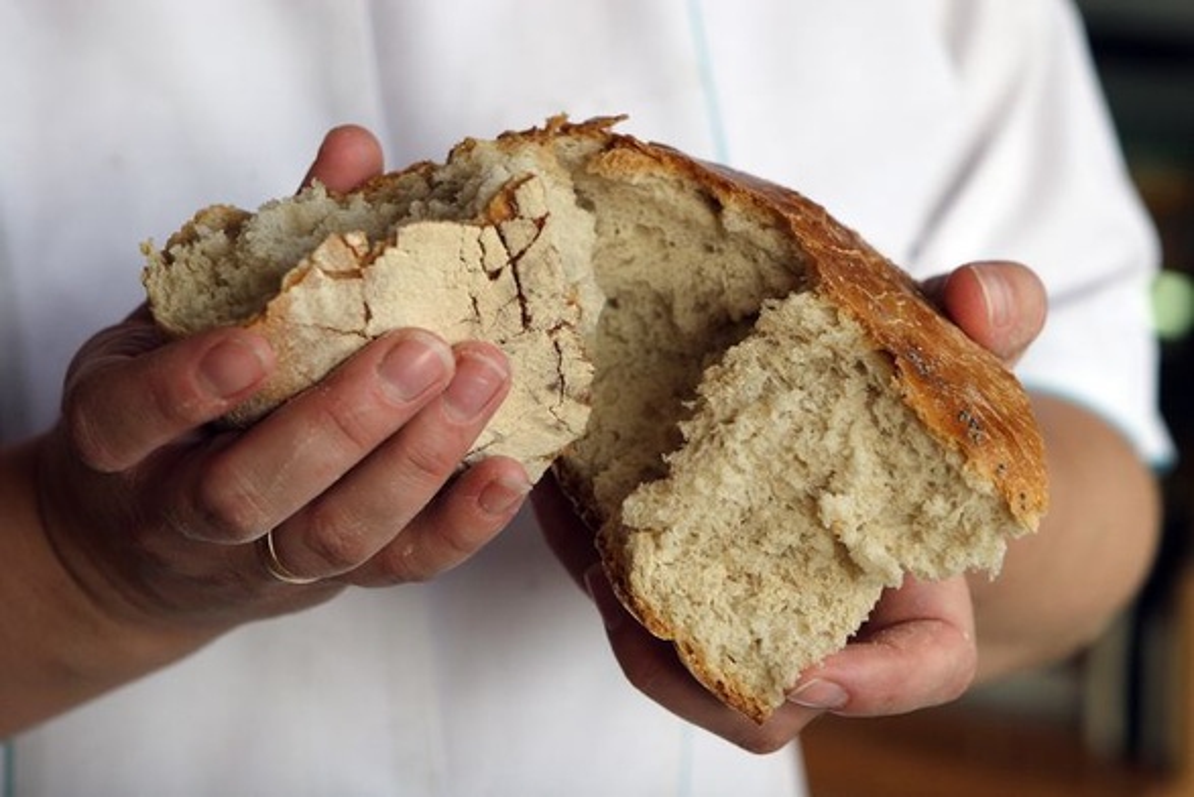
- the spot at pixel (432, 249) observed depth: 42 cm.
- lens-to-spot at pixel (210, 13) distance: 53 cm.
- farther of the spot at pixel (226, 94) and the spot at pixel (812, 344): The spot at pixel (226, 94).
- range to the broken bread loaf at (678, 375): 50 cm.
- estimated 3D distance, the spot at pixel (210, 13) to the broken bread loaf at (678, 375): 14 cm.
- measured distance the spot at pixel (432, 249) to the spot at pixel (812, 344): 8 cm.
